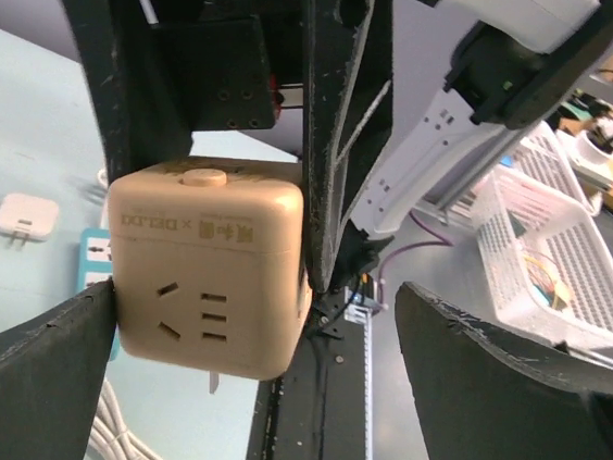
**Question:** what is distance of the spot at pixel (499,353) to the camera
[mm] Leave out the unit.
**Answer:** 89

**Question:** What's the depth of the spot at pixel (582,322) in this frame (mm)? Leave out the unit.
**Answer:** 790

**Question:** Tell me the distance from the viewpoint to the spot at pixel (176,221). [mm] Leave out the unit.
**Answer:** 126

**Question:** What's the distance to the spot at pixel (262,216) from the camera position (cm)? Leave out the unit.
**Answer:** 12.3

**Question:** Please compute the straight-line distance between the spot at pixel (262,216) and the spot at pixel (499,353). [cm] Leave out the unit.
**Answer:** 6.3

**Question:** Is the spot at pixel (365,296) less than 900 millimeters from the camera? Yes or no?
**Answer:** yes

